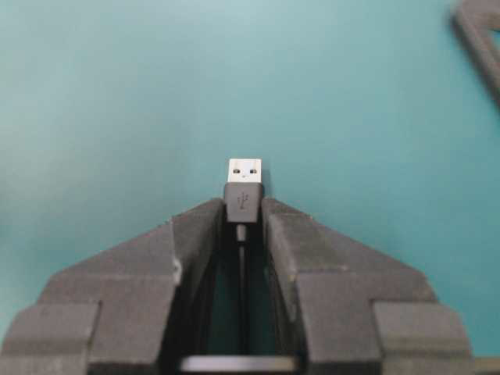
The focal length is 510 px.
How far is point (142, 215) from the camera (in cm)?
17.2
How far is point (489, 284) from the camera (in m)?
0.164
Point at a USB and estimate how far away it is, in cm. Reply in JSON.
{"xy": [244, 182], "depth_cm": 17.2}
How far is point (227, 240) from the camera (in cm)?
16.9
